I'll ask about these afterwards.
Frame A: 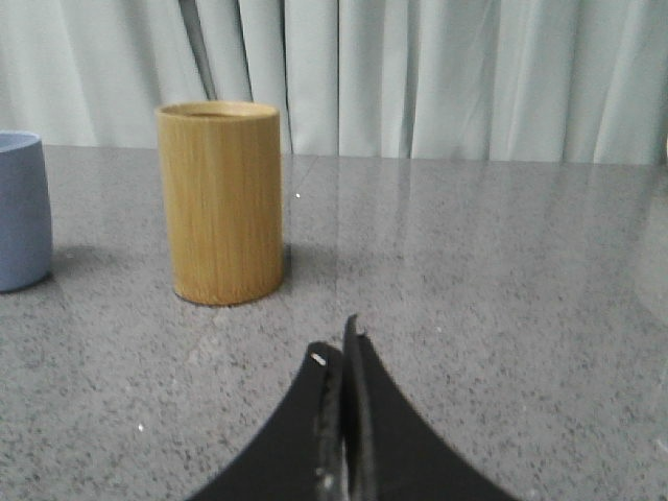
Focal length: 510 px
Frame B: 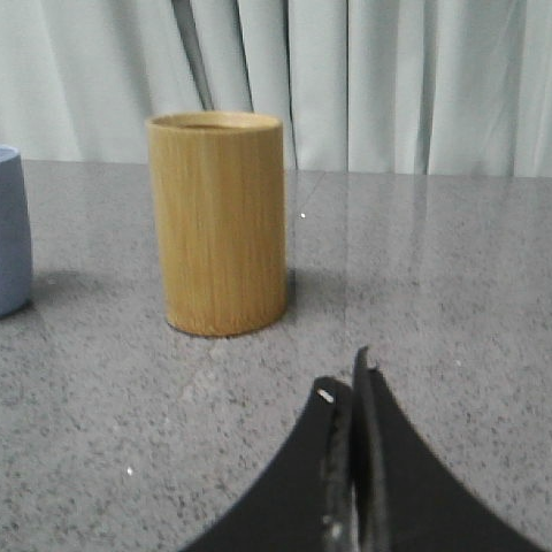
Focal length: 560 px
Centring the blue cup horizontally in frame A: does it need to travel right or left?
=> right
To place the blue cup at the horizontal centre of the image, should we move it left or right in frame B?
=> right
